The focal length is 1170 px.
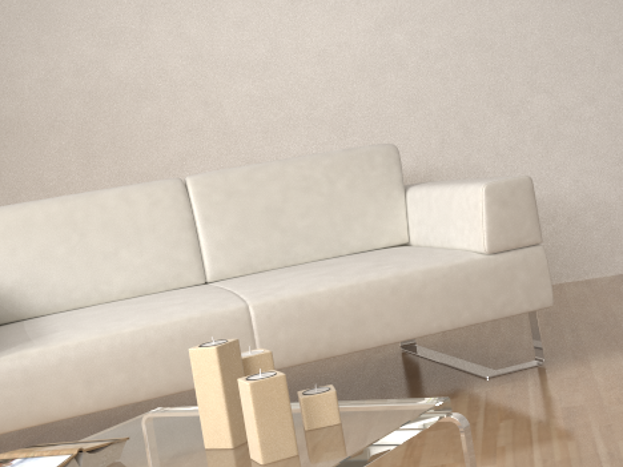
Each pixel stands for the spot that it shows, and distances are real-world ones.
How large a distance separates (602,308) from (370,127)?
1.41 m

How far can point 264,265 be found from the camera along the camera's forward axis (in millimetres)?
3758

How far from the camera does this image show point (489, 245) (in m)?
3.31

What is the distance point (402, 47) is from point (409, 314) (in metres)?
2.15

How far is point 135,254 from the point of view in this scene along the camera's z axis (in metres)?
3.66

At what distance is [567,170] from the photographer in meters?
5.04

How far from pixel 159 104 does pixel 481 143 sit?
147cm

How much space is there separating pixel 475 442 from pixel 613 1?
2.77 meters

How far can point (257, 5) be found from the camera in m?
5.21

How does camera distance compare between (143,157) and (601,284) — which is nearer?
(601,284)

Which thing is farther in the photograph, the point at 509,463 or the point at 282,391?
the point at 509,463

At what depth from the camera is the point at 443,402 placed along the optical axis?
2177 mm

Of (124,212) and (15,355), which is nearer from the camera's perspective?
(15,355)

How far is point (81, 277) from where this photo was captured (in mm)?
3619

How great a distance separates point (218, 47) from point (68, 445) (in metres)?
3.28

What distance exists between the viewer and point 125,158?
5373mm

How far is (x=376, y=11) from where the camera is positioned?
5120 mm

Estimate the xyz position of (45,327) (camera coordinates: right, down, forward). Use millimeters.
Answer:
(-706, 247, 3219)

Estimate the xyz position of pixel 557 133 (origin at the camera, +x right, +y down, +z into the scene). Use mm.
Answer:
(1078, -437, 5039)

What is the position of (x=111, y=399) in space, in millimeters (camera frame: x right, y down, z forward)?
(-502, 415, 3044)

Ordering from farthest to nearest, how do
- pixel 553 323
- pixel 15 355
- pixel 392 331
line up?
pixel 553 323
pixel 392 331
pixel 15 355

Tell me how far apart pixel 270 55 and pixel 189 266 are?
5.83 ft

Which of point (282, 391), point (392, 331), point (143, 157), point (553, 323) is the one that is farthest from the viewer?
point (143, 157)
